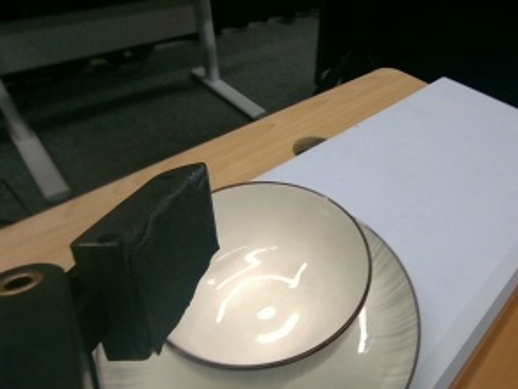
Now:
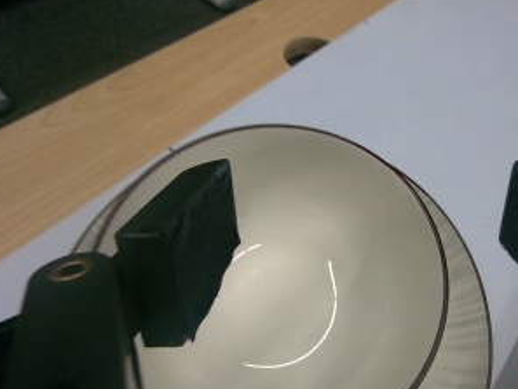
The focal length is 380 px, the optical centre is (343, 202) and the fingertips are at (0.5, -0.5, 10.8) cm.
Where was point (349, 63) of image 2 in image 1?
[340, 153]
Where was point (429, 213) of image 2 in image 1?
[363, 234]
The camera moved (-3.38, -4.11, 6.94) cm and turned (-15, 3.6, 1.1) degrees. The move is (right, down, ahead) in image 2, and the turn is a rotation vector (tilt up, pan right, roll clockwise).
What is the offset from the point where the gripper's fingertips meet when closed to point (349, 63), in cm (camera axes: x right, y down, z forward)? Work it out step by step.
Same point in image 1: (340, 153)
Lens distortion: small
Without the rotation = (340, 153) rotated by (15, -3.6, -1.1) degrees = (313, 46)
Disparity in x = 313 - 349 = -36 px
Pixels from centre = 313 - 343 = -30 px
Depth = (focal length × move right - pixels from centre × move ahead) / disparity = (380 × (-3.38) - (-30) × 6.94) / (-36) = (-1284.4 - (-208.2)) / (-36) = -1076.2 / (-36) = 29.9 cm
Right of the camera = (x - centre x) × depth / focal length = (349 - 343) × 29.9 / 380 = 0.5 cm
Down from the camera = (y - centre y) × depth / focal length = (63 - 202) × 29.9 / 380 = -10.9 cm
From the fingertips = (right, down, depth) - fingertips = (0.5, -10.9, 29.9) - (0.5, -0.5, 10.8) = (0.0, -10.4, 19.1) cm
Is that point where the fingertips would close? no
